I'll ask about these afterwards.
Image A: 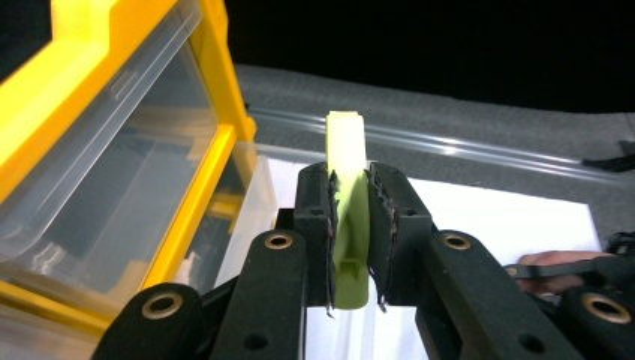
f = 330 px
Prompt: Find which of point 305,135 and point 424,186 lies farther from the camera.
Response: point 305,135

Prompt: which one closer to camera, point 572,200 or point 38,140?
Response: point 38,140

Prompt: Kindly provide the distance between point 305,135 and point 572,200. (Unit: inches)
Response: 39

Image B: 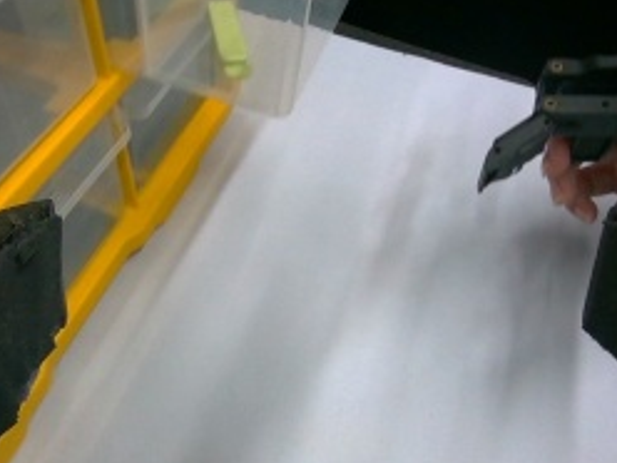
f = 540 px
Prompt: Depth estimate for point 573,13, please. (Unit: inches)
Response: 46

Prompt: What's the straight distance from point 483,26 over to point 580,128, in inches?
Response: 45

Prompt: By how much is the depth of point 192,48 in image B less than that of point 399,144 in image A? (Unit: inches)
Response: 41

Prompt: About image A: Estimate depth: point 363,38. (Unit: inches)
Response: 45

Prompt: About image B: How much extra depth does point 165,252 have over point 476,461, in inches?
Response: 2

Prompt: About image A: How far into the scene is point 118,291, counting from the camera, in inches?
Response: 5

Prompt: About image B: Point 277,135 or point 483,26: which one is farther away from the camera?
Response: point 483,26

